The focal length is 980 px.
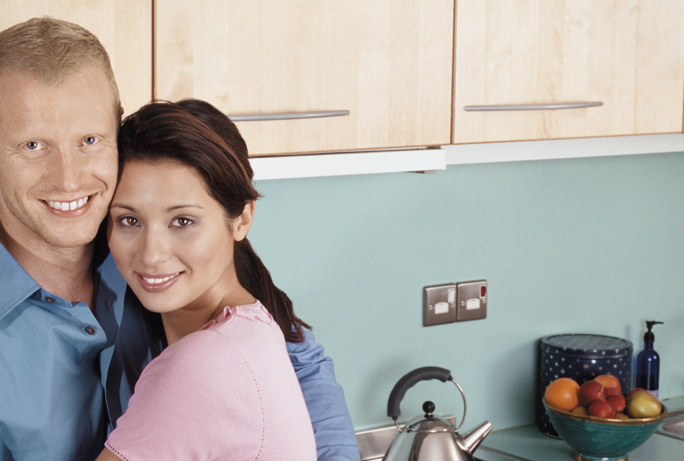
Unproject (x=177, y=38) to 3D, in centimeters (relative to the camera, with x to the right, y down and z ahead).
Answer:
(-25, -29, 148)

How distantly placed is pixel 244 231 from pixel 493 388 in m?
1.29

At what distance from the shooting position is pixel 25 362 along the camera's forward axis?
4.05ft

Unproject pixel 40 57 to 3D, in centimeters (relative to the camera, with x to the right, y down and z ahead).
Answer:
(-36, -21, 118)

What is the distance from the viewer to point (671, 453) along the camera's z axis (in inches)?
91.6

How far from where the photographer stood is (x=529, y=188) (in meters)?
2.53

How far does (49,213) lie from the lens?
1.22 m

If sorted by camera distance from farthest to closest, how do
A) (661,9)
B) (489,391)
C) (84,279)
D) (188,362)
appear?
(489,391)
(661,9)
(84,279)
(188,362)

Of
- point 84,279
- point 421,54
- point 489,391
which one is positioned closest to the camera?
point 84,279

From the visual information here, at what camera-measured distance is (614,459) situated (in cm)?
223

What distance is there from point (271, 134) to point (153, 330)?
368mm

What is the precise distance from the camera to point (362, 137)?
170cm

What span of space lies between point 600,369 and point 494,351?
26 cm

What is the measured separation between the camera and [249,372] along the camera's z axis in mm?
1193

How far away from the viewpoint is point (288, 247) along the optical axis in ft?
7.05

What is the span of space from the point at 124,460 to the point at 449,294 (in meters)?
1.38

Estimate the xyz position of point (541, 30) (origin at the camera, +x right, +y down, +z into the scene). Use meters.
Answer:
(0.38, -0.38, 1.89)

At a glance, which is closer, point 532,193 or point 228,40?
point 228,40

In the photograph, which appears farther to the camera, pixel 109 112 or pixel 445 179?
pixel 445 179

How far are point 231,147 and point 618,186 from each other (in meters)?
1.64

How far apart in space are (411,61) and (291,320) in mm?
505

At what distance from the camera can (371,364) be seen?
7.53ft

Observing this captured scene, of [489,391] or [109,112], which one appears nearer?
[109,112]
